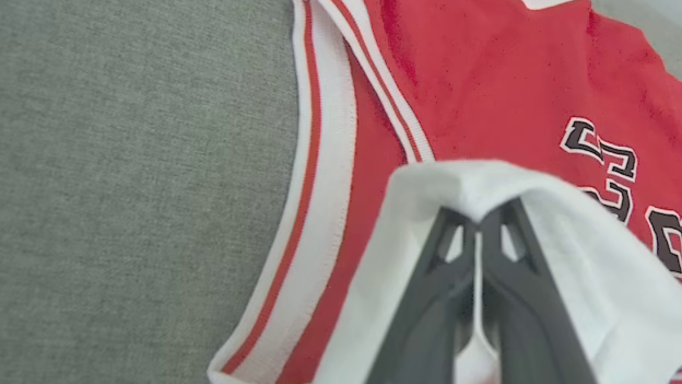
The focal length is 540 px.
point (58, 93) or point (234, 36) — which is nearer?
point (58, 93)

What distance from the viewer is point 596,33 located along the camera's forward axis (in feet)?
0.906

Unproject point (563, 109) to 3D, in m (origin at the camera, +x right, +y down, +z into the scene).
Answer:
(0.110, -0.040, 0.248)

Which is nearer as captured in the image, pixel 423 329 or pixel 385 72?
pixel 423 329

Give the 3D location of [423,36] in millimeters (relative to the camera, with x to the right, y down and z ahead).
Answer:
(34, -66, 220)

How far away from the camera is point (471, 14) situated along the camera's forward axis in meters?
0.231

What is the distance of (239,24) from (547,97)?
0.144 m

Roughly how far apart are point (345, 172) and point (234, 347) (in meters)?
0.066

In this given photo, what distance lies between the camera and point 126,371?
0.163 m

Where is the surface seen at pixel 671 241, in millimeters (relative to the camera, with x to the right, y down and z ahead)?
(177, 29, 261)

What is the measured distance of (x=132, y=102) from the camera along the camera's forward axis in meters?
0.179

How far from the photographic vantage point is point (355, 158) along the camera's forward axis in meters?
0.198

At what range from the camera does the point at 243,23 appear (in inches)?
7.87

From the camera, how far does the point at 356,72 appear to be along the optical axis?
0.209m

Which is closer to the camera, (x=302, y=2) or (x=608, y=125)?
(x=302, y=2)

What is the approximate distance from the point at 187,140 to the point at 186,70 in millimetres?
24

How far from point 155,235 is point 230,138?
0.123 ft

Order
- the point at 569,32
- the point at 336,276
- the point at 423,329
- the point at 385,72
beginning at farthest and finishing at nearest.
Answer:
the point at 569,32 > the point at 385,72 > the point at 336,276 > the point at 423,329

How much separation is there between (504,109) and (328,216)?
0.100m

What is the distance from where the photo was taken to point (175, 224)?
0.574 ft

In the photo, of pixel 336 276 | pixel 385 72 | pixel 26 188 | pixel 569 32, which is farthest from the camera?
pixel 569 32

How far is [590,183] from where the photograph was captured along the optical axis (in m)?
0.240

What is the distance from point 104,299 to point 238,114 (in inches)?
2.64
